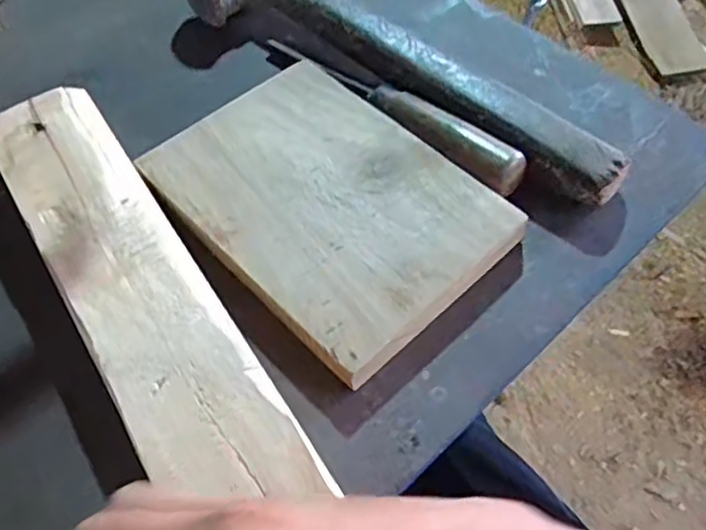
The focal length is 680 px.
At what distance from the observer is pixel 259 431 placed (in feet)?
1.061

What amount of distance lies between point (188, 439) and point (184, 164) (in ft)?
0.614

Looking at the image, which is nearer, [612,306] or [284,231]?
[284,231]

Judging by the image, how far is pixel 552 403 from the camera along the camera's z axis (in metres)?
1.133

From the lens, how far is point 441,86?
17.68 inches

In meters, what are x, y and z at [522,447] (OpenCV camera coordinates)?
(0.273, 0.294, 1.089)

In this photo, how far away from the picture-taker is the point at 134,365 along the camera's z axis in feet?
1.133

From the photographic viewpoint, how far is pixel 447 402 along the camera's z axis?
36.4 cm

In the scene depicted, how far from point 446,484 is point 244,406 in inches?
11.97

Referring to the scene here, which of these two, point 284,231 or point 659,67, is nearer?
point 284,231

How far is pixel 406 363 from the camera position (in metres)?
0.378

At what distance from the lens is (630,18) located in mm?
1639

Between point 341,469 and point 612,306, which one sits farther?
point 612,306

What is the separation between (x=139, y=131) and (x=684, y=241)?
3.799 feet

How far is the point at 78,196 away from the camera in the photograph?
406 mm

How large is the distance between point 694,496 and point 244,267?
3.110 feet

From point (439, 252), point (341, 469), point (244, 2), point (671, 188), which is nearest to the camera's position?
point (341, 469)

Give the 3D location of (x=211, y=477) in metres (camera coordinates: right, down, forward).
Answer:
(-0.065, 0.098, 0.312)

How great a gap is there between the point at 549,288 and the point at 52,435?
0.290 metres

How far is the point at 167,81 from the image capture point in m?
0.506

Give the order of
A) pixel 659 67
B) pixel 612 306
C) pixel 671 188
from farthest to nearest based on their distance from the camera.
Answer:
pixel 659 67, pixel 612 306, pixel 671 188

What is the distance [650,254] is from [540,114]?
3.212 feet

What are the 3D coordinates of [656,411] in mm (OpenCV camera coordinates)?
(505, 243, 1125)
